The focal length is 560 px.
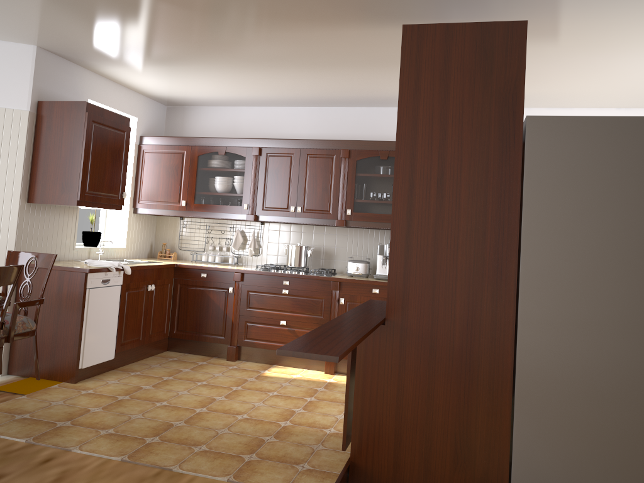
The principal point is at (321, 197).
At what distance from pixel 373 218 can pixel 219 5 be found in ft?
7.66

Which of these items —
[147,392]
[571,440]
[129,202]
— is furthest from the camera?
[129,202]

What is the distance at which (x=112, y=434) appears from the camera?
9.96 feet

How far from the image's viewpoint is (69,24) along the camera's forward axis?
3.70 meters

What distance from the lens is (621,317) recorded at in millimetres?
2317

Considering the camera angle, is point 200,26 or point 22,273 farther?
point 22,273

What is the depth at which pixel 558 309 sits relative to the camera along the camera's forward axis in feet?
7.81

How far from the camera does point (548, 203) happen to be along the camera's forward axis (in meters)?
2.43

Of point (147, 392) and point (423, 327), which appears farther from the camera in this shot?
point (147, 392)

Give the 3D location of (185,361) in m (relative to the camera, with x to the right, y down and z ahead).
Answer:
(-1.18, 1.42, 4.81)

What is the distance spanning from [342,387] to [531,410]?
84.6 inches

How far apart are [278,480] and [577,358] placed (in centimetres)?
146

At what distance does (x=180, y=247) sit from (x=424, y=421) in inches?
153

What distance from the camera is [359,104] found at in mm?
5364

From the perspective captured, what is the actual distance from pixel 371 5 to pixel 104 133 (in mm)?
2382

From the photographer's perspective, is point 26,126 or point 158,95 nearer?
point 26,126

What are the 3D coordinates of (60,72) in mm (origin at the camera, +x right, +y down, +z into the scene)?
(-2095, -1002, 4458)

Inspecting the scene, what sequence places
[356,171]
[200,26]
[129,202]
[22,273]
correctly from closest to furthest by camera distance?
[200,26], [22,273], [356,171], [129,202]

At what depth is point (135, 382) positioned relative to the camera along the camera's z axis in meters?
4.07

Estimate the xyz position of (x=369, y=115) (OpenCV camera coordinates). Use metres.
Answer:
(0.46, -0.80, 5.43)

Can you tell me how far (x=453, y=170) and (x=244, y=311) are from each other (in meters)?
2.98

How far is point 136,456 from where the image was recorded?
9.07 ft

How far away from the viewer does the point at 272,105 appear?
18.6 feet
